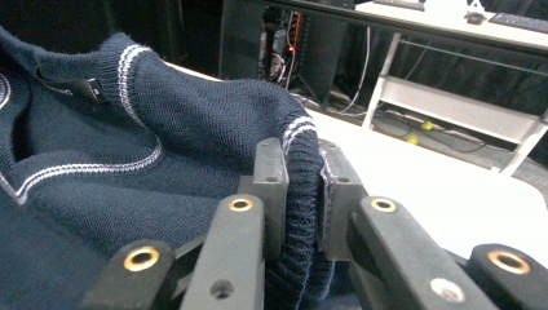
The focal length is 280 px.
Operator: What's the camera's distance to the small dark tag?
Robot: 7.0 inches.
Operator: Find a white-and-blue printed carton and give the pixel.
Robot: Can't see any white-and-blue printed carton.
